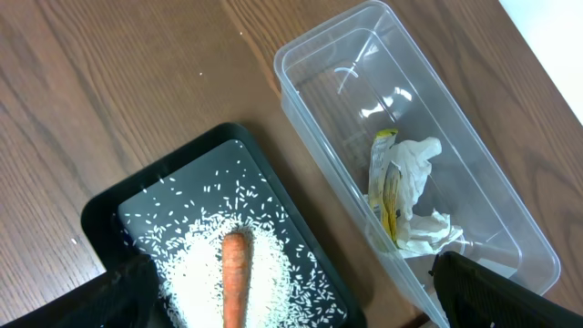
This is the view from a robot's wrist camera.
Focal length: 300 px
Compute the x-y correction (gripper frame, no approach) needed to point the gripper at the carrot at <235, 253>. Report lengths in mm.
60 millimeters to the left and 149 millimeters down
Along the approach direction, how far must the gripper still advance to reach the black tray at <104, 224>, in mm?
182 millimeters
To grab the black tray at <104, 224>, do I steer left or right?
left
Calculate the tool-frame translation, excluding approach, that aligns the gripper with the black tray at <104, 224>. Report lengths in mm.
202 millimeters to the left and 124 millimeters down
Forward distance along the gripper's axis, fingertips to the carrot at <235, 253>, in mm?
167 millimeters
